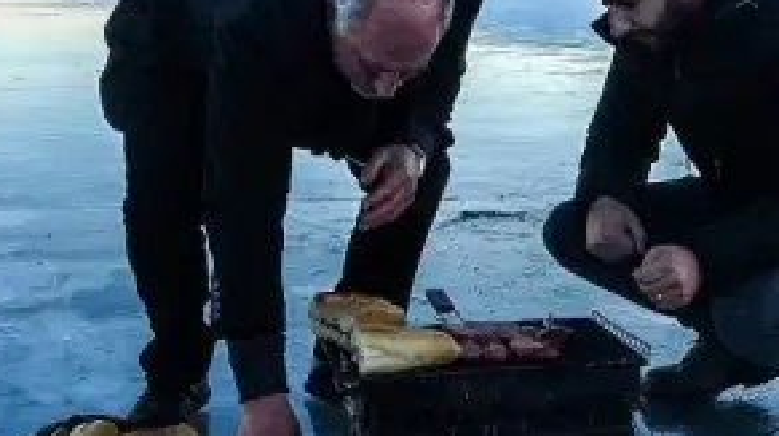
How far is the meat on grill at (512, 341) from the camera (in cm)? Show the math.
Endpoints: (448, 331), (564, 334)
Actual size ~ 27.1 cm
Apparent size = sqrt((564 - 448)**2 + (334 - 331)**2) = 116 px
Focal length ~ 1310 px
Distance = focal length * actual size / apparent size = 1310 * 27.1 / 116 = 306.0 cm
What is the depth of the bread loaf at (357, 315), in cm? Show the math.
Endpoints: (308, 314), (406, 321)
Actual size ~ 24.5 cm
Apparent size = sqrt((406 - 308)**2 + (321 - 314)**2) = 98 px
Distance = focal length * actual size / apparent size = 1310 * 24.5 / 98 = 327.5 cm
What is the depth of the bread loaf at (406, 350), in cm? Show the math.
Endpoints: (352, 353), (460, 347)
Actual size ~ 24.3 cm
Apparent size = sqrt((460 - 352)**2 + (353 - 347)**2) = 108 px
Distance = focal length * actual size / apparent size = 1310 * 24.3 / 108 = 294.8 cm
